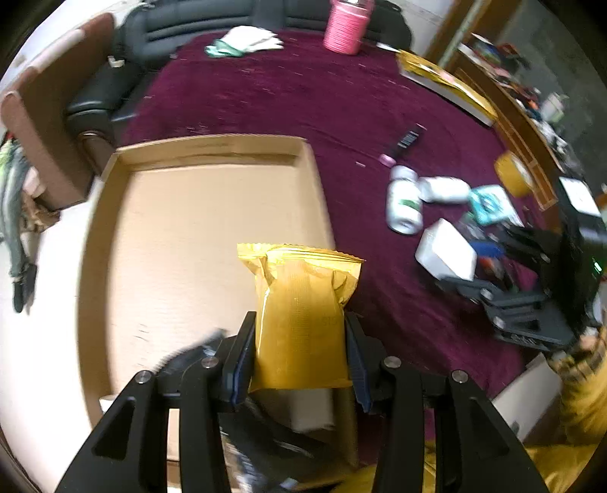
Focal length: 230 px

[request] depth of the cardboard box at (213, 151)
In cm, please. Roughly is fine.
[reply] 21
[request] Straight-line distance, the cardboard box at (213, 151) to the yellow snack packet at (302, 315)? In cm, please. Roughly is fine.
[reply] 19
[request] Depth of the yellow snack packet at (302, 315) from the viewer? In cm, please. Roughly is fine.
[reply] 10
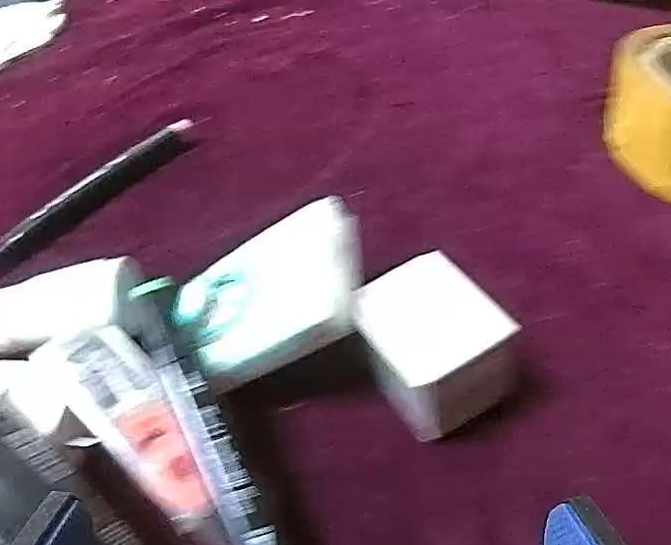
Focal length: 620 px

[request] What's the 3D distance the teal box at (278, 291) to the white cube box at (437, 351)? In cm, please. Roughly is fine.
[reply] 6
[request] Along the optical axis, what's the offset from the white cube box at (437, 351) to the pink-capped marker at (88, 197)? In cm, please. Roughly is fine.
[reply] 15
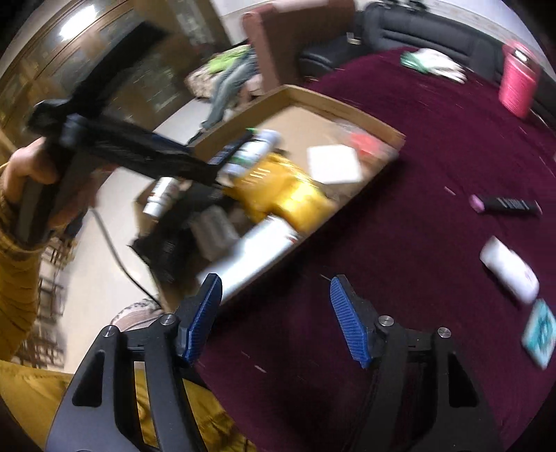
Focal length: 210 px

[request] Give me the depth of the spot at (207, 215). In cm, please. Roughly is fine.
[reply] 20
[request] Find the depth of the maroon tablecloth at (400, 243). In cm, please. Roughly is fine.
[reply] 18
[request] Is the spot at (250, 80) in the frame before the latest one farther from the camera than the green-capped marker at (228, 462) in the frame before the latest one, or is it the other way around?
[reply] spot at (250, 80) in the frame before the latest one
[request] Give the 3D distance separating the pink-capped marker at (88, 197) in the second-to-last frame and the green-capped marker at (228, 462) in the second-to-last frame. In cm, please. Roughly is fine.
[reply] 21
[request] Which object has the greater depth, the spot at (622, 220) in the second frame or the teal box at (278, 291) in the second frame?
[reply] spot at (622, 220) in the second frame
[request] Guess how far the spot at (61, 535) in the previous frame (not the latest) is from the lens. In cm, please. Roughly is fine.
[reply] 9
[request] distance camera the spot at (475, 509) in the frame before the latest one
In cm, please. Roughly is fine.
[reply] 18
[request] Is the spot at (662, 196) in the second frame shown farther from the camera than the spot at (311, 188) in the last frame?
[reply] Yep.
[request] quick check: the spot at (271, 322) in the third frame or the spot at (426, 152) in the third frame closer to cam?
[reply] spot at (271, 322) in the third frame
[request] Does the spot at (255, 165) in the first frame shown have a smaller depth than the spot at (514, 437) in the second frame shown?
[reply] Nope.
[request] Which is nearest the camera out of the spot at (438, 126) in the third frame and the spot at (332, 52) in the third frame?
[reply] spot at (438, 126) in the third frame
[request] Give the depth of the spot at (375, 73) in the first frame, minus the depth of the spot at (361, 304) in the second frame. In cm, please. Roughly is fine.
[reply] 19
